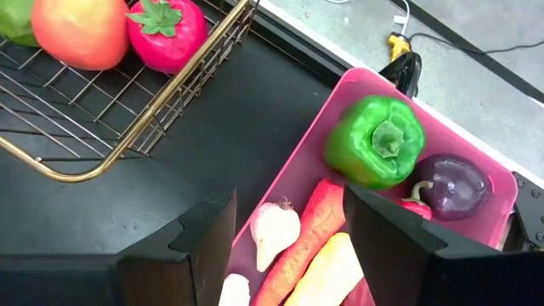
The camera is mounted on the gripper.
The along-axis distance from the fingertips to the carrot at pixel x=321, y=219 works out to 111 mm.
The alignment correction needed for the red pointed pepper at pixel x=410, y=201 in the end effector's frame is 112 mm to the right and 69 mm down.
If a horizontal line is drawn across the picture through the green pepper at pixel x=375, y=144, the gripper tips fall below it.
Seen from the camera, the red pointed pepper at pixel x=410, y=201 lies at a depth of 240 mm.
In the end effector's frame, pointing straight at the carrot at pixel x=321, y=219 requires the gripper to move down.
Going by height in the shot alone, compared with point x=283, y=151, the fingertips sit lower.
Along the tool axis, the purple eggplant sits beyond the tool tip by 116 mm.
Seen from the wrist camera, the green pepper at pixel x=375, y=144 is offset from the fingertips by 73 mm to the right.
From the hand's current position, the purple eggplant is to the right.
